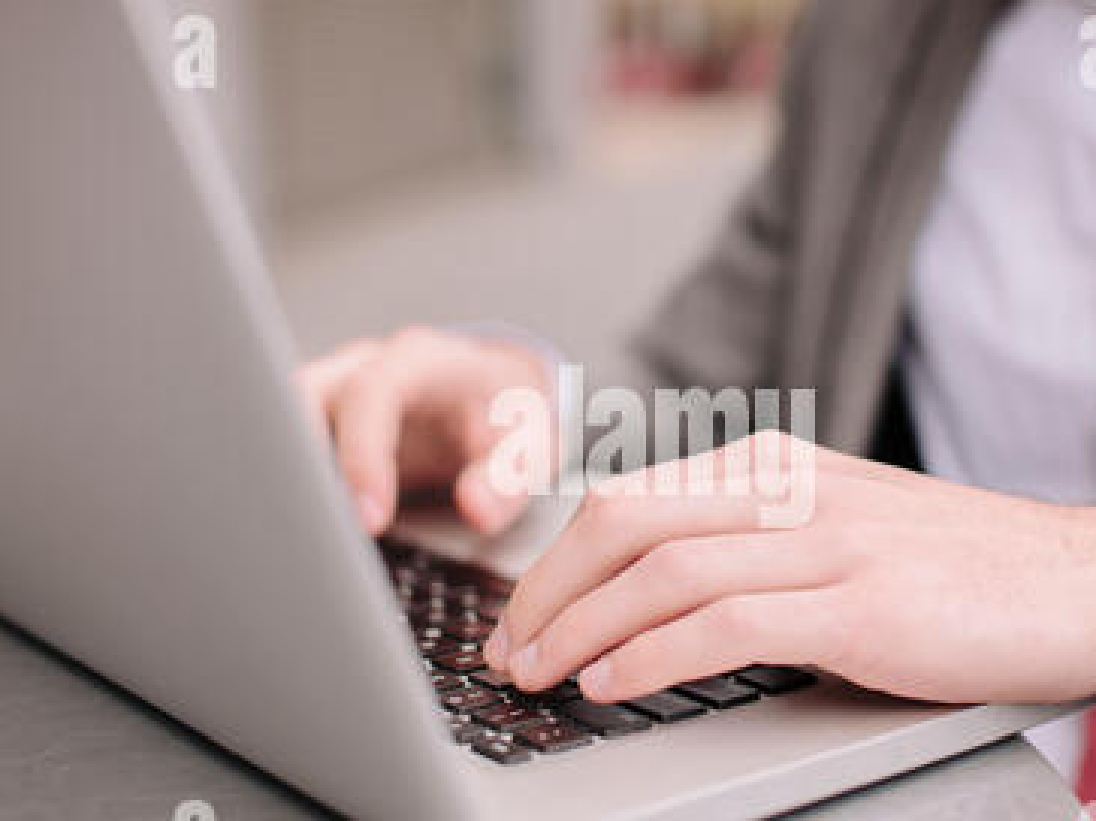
What's the depth of the laptop keyboard in this frame?
A. 90.8 inches
B. 44.8 inches
C. 183.8 inches
D. 22.1 inches
D

